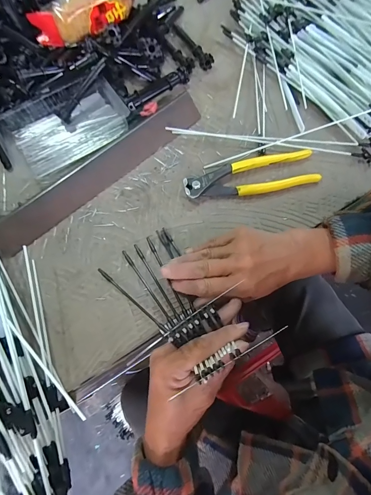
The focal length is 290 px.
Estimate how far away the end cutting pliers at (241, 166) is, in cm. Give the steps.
Edge pixels: (182, 183), (311, 155)
Physical size across the view ~ 16.1 cm
Size in pixels = sqrt((311 - 182)**2 + (183 - 155)**2) = 132 px
Depth = focal length * physical size / size in pixels = 290 * 16.1 / 132 = 35.4 cm
